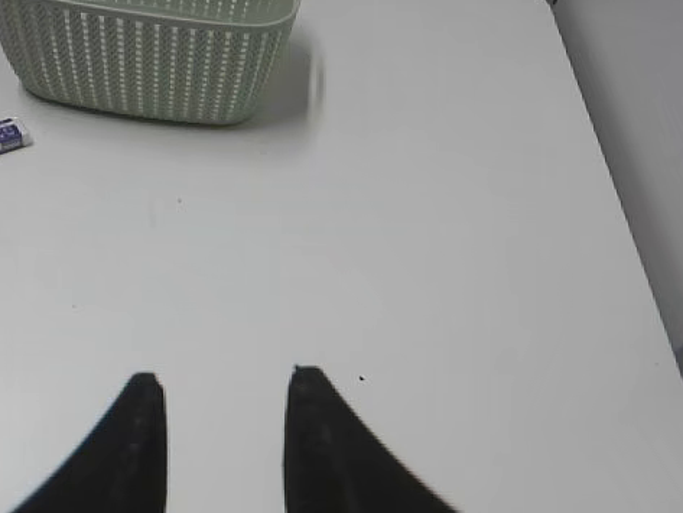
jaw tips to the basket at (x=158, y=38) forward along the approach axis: 0.35m
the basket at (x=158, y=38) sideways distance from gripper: 0.04m left
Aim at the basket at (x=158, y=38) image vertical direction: up
